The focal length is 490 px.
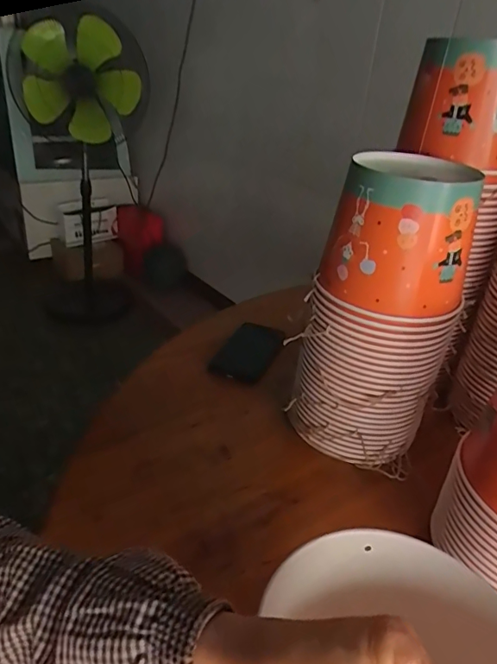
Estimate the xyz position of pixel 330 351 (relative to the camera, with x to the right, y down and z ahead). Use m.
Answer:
(0.091, 0.022, 0.550)

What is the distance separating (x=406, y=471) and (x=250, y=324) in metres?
0.38

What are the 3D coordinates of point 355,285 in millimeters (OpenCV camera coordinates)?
(108, -47, 498)

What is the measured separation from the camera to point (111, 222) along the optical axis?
9.045 feet

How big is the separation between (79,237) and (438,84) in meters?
2.46

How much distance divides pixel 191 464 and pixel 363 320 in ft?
0.82

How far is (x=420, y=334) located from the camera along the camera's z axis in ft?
1.68

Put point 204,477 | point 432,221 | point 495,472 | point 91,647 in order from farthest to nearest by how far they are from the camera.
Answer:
point 204,477 → point 432,221 → point 495,472 → point 91,647

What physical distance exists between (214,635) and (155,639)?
0.03 m

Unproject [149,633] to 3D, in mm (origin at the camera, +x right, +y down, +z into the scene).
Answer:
(-47, 142, 230)

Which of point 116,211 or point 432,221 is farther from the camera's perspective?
point 116,211

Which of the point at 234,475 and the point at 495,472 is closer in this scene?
the point at 495,472

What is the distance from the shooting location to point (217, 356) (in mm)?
768

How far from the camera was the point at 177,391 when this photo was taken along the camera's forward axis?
705 millimetres

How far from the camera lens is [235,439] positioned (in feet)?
1.98

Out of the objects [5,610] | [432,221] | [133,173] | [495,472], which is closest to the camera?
[5,610]

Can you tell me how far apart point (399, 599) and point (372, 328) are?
262 millimetres

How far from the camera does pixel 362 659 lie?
20.6 cm

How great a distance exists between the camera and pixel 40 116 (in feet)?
5.72

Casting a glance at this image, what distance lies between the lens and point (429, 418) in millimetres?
659

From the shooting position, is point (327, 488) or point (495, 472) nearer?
point (495, 472)

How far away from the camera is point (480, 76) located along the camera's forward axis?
1.724 feet

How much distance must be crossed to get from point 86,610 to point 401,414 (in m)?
0.41
